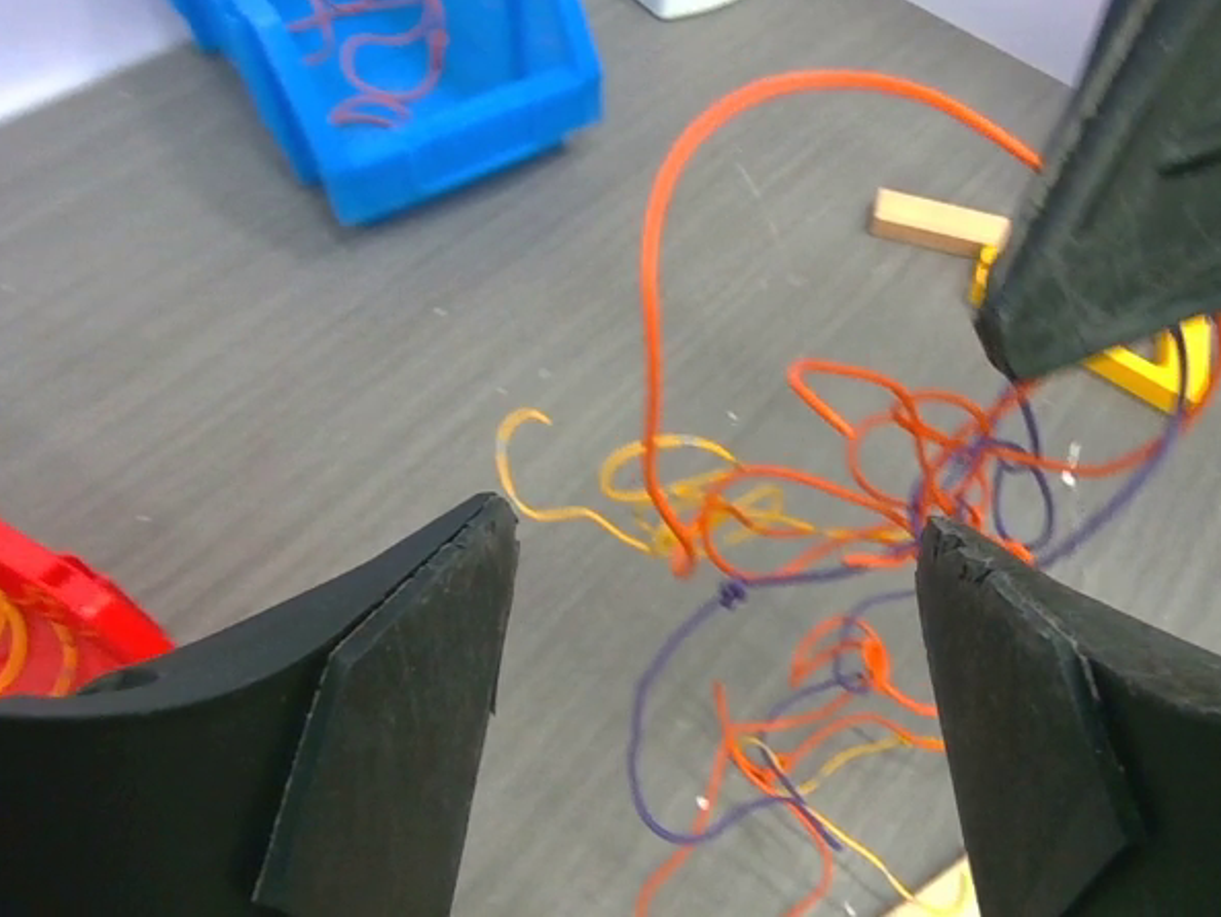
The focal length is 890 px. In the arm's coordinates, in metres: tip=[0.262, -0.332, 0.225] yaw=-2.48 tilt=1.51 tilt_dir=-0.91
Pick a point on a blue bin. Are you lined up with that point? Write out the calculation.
Blue bin: pixel (512, 99)
Spot straight below the gripper: (666, 825)
Gap right in the image: about -0.095 m
Gap up in the image: about 0.325 m
Image right, in the arm's axes = (cos(yaw), sin(yaw)) = (cos(-2.48), sin(-2.48)) = (-0.789, -0.614)
Image up, in the arm's axes = (-sin(yaw), cos(yaw)) = (0.614, -0.789)
Move = gap right * image right + gap up * image up = -0.095 * (-0.789, -0.614) + 0.325 * (0.614, -0.789) = (0.275, -0.198) m
Goal = tip + move = (0.262, -0.332) + (0.275, -0.198) = (0.537, -0.530) m
Distance to move = sqrt(0.275^2 + (-0.198)^2) = 0.339 m
Lined up (within 0.02 m)? 0.339 >= 0.02, so no
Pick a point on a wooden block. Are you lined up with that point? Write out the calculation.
Wooden block: pixel (923, 223)
Spot straight below the gripper: (666, 825)
Gap right in the image: about 0.128 m
Gap up in the image: about 0.310 m
Image right, in the arm's axes = (cos(yaw), sin(yaw)) = (cos(-2.48), sin(-2.48)) = (-0.789, -0.614)
Image up, in the arm's axes = (-sin(yaw), cos(yaw)) = (0.614, -0.789)
Move = gap right * image right + gap up * image up = 0.128 * (-0.789, -0.614) + 0.310 * (0.614, -0.789) = (0.089, -0.323) m
Goal = tip + move = (0.262, -0.332) + (0.089, -0.323) = (0.351, -0.655) m
Distance to move = sqrt(0.089^2 + (-0.323)^2) = 0.335 m
Lined up (within 0.02 m)? 0.335 >= 0.02, so no
